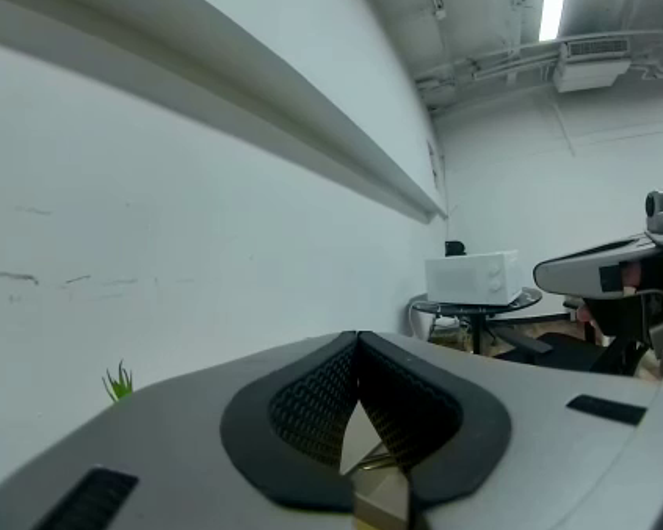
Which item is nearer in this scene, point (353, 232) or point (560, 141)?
point (353, 232)

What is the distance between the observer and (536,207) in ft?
7.46

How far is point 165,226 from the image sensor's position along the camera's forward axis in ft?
1.35

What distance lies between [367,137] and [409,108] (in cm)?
128.8

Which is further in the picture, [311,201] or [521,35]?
[521,35]

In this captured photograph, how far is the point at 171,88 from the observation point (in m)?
0.38

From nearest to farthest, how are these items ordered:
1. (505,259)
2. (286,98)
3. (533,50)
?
(286,98) < (505,259) < (533,50)

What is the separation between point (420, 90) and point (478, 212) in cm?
185.0

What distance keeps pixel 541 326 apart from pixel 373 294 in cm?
246.2

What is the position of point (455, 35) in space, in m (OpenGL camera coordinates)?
(1.357, 2.510, -1.627)

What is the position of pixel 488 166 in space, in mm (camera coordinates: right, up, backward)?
(2142, 1269, -2615)

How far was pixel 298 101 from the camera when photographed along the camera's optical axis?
1.960 ft

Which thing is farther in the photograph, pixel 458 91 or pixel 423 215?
pixel 458 91

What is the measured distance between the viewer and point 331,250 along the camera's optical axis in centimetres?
88.1

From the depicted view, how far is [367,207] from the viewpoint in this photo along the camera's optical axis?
1.17 metres

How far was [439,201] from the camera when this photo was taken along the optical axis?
7.688 ft

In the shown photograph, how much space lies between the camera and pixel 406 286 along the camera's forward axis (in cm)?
161.4

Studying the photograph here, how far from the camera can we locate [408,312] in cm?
159.0

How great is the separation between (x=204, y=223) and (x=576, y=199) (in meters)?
3.64

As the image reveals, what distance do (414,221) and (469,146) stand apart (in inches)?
76.96

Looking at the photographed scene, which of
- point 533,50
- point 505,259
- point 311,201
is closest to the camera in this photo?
point 311,201

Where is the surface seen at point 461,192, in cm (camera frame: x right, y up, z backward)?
(180.4, 96.2, -286.4)

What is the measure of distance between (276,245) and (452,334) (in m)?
1.93
